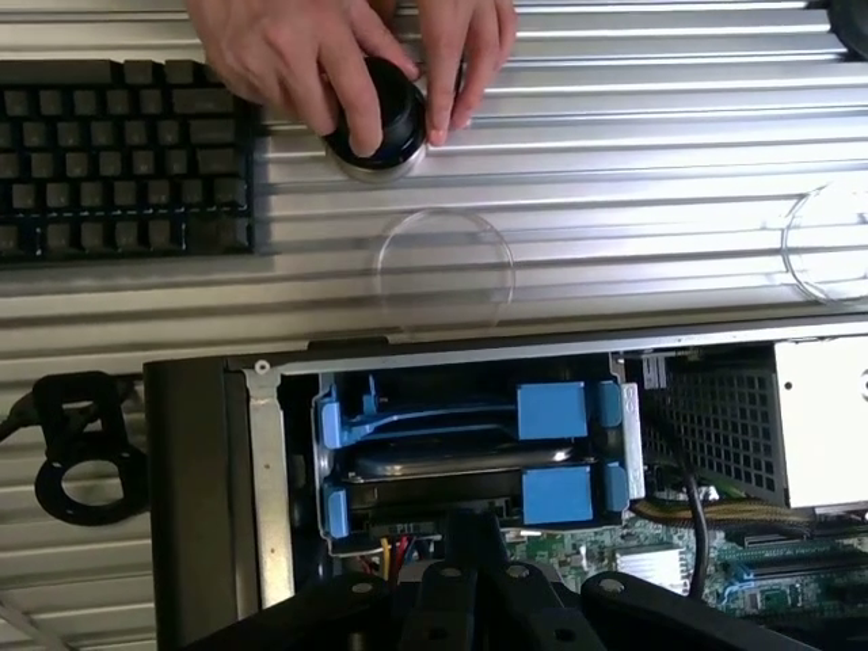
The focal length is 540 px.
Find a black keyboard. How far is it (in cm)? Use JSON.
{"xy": [128, 156], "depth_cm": 32.2}
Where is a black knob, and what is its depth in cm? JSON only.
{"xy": [402, 102], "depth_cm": 31.1}
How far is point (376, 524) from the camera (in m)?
0.192
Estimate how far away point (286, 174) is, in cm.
36.0
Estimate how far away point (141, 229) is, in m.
0.321
